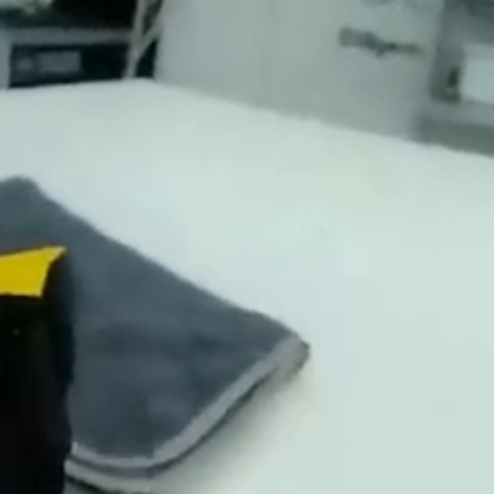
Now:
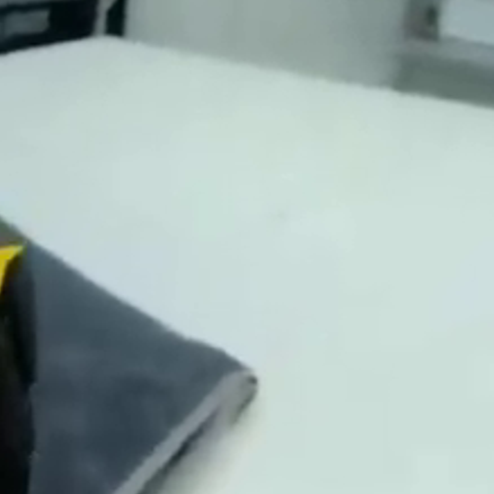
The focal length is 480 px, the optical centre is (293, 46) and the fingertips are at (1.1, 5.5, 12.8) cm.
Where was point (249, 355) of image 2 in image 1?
[300, 330]
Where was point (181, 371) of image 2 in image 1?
[241, 334]
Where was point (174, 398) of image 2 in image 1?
[236, 354]
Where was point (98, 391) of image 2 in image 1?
[168, 345]
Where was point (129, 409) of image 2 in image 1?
[198, 359]
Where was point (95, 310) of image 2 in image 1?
[158, 282]
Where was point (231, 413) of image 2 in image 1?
[287, 371]
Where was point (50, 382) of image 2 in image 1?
[124, 336]
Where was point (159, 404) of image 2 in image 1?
[223, 358]
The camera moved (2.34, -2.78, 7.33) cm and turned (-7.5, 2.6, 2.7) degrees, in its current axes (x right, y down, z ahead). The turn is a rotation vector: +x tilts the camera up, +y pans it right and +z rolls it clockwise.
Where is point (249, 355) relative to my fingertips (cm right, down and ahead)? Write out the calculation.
Match in image 1: (300, 330)
Lens distortion: too large to triangulate
Depth ≈ 26.3 cm
Right of the camera ≈ -2.9 cm
Down from the camera ≈ 20.0 cm
From the fingertips = (right, down, depth) - fingertips = (-2.9, 20.0, 26.3) - (1.1, 5.5, 12.8) = (-4.0, 14.5, 13.5) cm
Would closing now pinch that exact spot? no
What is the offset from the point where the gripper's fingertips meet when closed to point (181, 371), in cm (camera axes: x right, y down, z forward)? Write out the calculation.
Match in image 1: (241, 334)
Lens distortion: too large to triangulate
Depth ≈ 21.4 cm
Right of the camera ≈ -6.2 cm
Down from the camera ≈ 17.8 cm
From the fingertips = (right, down, depth) - fingertips = (-6.2, 17.8, 21.4) - (1.1, 5.5, 12.8) = (-7.3, 12.3, 8.6) cm
Would closing now pinch that exact spot? no
